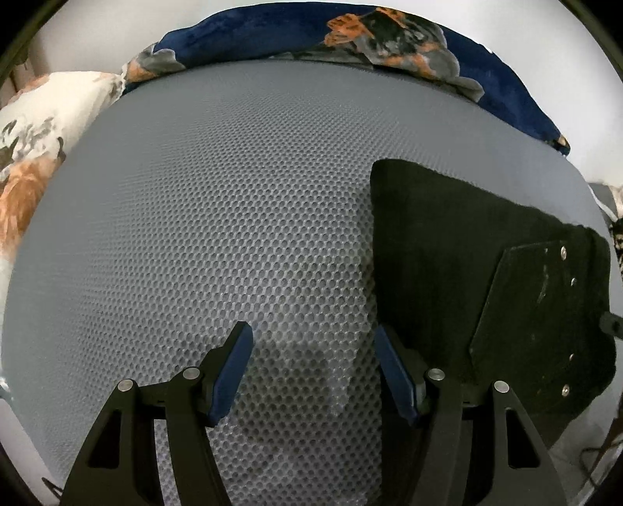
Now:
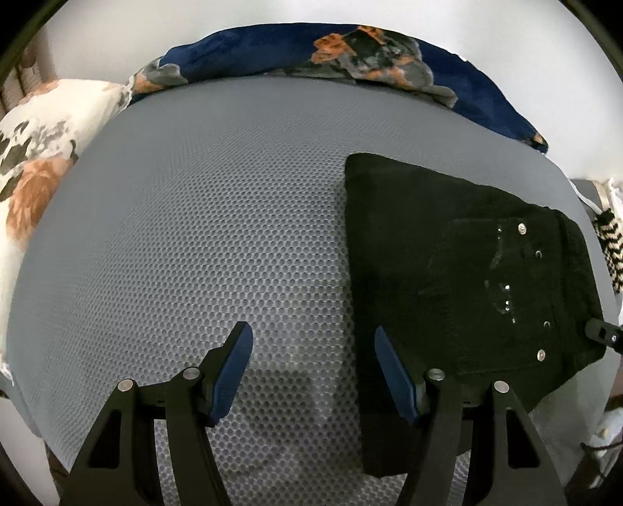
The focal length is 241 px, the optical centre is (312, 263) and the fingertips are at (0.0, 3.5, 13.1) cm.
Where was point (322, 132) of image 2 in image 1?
[339, 124]
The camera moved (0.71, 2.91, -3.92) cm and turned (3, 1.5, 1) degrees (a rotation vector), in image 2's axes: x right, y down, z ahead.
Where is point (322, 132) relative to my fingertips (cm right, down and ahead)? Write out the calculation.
In image 1: (339, 124)
Lens distortion: too large to triangulate
Depth: about 26.1 cm
Right of the camera: about 1.3 cm
Down from the camera: about -15.8 cm
From the fingertips = (right, down, depth) - fingertips = (1.3, -15.8, 26.1) - (0.0, 3.5, 13.1) = (1.3, -19.3, 13.0) cm
Would closing now pinch that exact spot? no
